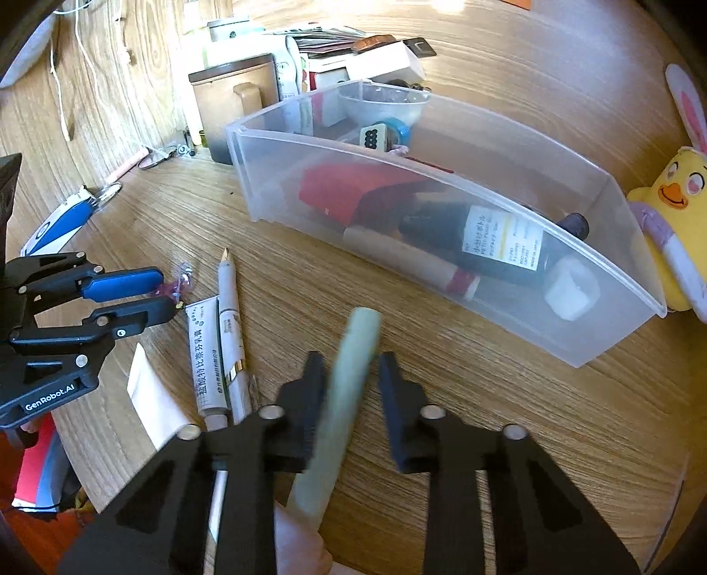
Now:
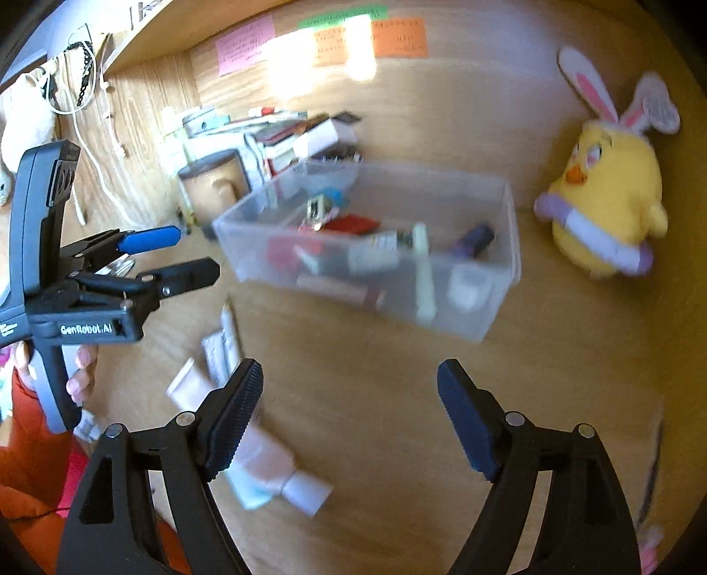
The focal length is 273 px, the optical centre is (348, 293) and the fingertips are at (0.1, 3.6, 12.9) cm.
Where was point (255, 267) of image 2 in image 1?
[278, 201]
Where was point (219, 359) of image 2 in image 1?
[209, 344]
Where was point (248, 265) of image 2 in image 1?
[269, 197]
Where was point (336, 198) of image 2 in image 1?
[401, 131]
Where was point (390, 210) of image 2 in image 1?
[465, 167]
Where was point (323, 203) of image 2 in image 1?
[386, 133]
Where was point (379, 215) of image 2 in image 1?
[452, 169]
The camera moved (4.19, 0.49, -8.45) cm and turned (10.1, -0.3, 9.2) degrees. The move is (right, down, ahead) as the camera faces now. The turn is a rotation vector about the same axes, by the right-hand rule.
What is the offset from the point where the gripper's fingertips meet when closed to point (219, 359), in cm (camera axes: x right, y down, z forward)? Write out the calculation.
Match in image 1: (209, 344)
Lens distortion: large, but it has little effect on this depth
With the camera's turn undone = (209, 344) rotated by (-10.1, 0.3, -9.2) degrees = (217, 419)
Shift in y = 419 - 359 = 60 px
Pixels from centre = 419 - 293 = 126 px
Depth = (focal length × move down - pixels from centre × move ahead) / shift = (273 × 0.49 - 126 × (-8.45)) / 60 = (133.77 - (-1064.7)) / 60 = 1198.47 / 60 = 20.0 cm
Right of the camera ≈ -10.5 cm
Down from the camera ≈ 5.5 cm
Offset = (right, down, depth) - fingertips = (-10.5, 5.5, 20.0) - (0.1, 3.6, 12.9) = (-10.6, 1.9, 7.1) cm
Is that point where the fingertips would close? no
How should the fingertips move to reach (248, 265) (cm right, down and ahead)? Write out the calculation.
Match in image 1: (269, 197)
Lens distortion: small
With the camera's turn undone = (269, 197) rotated by (-10.1, 0.3, -9.2) degrees = (264, 261)
Shift in x = 264 - 248 = 16 px
Pixels from centre = 264 - 348 = -84 px
Depth = (focal length × move right - pixels from centre × move ahead) / shift = (273 × 4.19 - (-84) × (-8.45)) / 16 = (1143.87 - 709.8) / 16 = 434.07 / 16 = 27.1 cm
Right of the camera ≈ -10.5 cm
Down from the camera ≈ -2.8 cm
Offset = (right, down, depth) - fingertips = (-10.5, -2.8, 27.1) - (0.1, 3.6, 12.9) = (-10.6, -6.4, 14.2) cm
Is that point where the fingertips would close? no
